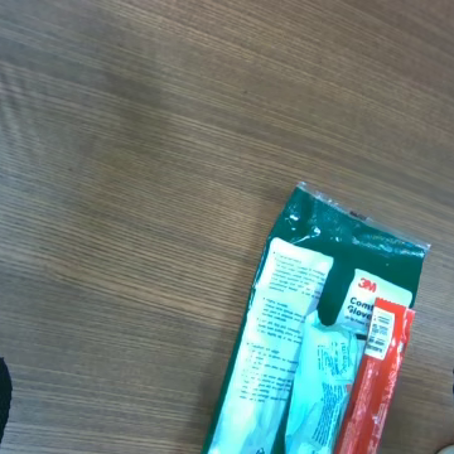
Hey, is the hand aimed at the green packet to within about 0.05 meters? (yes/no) No.
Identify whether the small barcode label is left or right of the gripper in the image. Right.
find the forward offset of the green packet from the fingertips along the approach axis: 0.201 meters.
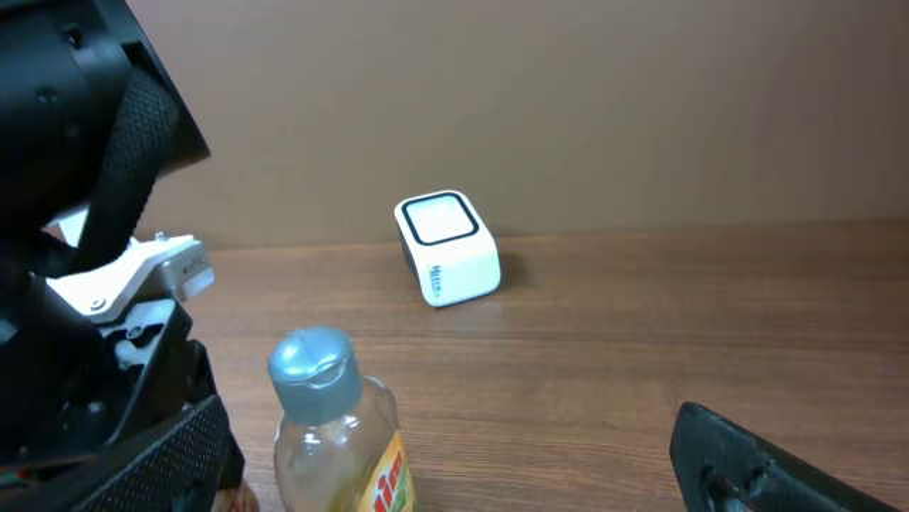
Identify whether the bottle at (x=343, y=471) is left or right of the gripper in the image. Left.
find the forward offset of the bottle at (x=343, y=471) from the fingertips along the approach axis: 0.053 meters.
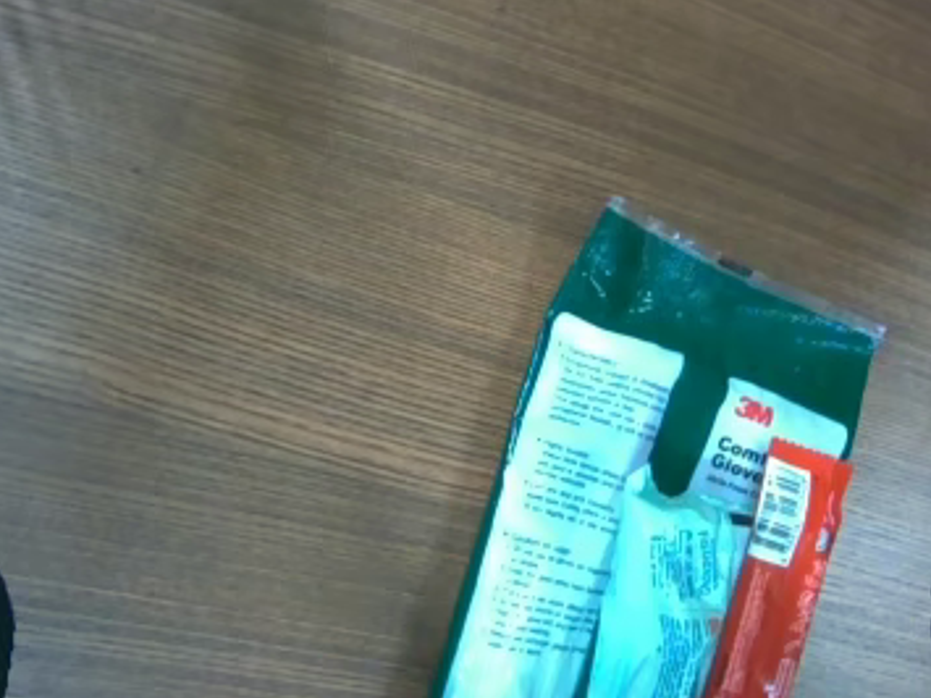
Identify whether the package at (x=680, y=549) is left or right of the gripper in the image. Right.
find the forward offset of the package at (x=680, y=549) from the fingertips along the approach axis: 0.154 meters.
